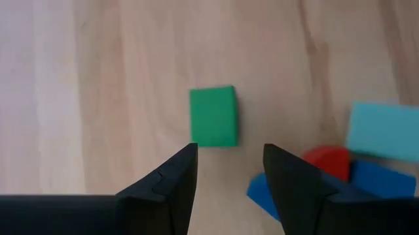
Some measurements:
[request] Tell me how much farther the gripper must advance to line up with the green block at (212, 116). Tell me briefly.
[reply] 2.9 centimetres in the pointing direction.
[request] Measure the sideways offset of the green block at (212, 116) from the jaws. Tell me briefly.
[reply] It's 0.9 centimetres to the left.
